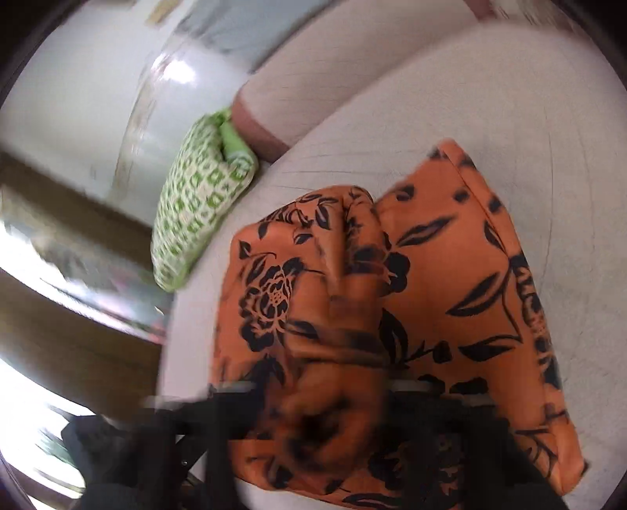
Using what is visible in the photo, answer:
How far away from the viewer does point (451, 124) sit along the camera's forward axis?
0.19 meters

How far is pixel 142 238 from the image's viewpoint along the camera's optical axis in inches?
41.59

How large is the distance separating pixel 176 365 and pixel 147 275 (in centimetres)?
74.9

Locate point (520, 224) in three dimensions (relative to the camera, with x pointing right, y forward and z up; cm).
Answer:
(13.8, 11.7, 3.5)

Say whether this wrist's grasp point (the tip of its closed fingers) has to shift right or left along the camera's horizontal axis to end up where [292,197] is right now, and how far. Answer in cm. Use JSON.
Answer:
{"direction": "left", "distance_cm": 4.2}

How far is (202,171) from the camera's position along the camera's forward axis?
53.2 cm

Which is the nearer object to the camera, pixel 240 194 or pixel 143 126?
pixel 240 194

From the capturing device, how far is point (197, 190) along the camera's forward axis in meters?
0.55

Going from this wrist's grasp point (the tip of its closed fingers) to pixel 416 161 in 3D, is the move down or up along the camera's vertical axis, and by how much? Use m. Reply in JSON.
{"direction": "up", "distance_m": 0.155}

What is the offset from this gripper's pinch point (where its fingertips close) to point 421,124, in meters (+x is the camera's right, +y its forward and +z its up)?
(0.121, 0.095, 0.216)

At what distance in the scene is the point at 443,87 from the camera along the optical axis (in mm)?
215

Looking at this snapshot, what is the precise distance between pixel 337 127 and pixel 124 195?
131.0 centimetres

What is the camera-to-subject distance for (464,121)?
17.8 centimetres

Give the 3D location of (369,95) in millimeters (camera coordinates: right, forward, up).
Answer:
(96, 348, 335)

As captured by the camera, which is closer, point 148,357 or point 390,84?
point 390,84

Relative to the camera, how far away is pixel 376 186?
0.24 meters

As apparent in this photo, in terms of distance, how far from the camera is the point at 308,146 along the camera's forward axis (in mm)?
432

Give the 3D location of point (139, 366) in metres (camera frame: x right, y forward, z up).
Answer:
(-0.821, 0.830, -0.413)

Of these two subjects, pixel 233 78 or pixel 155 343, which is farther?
pixel 155 343

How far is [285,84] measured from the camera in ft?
1.47

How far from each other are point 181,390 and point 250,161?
23.09 inches

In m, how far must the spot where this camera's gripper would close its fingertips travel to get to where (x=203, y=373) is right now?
0.35

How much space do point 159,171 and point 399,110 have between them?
3.786 feet

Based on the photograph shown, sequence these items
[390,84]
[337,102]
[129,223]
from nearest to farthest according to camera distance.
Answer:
1. [390,84]
2. [337,102]
3. [129,223]

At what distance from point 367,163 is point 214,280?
1.327 ft

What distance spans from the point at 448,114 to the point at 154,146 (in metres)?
1.17

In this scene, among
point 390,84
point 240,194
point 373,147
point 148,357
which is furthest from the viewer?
point 148,357
